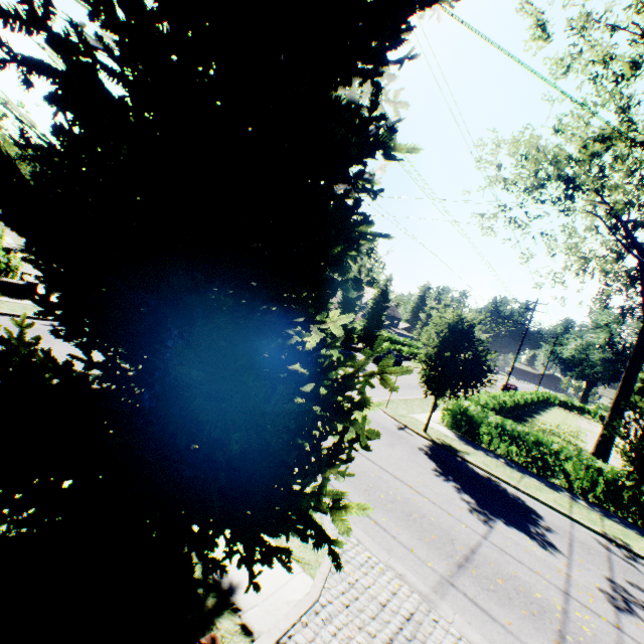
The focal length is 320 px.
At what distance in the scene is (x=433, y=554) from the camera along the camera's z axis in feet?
23.2

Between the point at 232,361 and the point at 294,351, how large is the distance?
0.58 meters

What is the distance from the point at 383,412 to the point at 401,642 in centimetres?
1237

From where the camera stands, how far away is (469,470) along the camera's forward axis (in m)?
12.9

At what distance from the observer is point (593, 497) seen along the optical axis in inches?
546

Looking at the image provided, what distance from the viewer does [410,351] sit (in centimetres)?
5172

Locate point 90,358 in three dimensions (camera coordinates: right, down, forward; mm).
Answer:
(-2348, 372, 3260)

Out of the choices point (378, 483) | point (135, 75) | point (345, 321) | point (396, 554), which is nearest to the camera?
point (135, 75)

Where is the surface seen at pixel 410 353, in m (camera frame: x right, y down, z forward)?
(14.05, 5.06, 51.38)

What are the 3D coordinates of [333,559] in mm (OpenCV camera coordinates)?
(108, 2216, 2998)

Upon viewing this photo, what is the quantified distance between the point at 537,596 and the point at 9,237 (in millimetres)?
53161

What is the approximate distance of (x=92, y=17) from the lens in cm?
253

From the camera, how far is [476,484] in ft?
38.5

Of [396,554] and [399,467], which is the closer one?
[396,554]

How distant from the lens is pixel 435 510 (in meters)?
8.95

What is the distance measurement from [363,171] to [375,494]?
27.1 feet

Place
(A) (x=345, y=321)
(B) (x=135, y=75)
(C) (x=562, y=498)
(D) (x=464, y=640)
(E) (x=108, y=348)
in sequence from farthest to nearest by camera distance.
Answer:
(C) (x=562, y=498) > (D) (x=464, y=640) > (A) (x=345, y=321) > (E) (x=108, y=348) > (B) (x=135, y=75)

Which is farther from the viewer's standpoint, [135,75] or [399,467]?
[399,467]

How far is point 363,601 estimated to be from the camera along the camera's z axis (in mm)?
5316

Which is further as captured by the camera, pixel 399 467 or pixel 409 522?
pixel 399 467

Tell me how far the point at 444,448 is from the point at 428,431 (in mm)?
1580

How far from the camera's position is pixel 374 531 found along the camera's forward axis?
720 cm

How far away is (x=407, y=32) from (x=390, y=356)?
3.79 metres
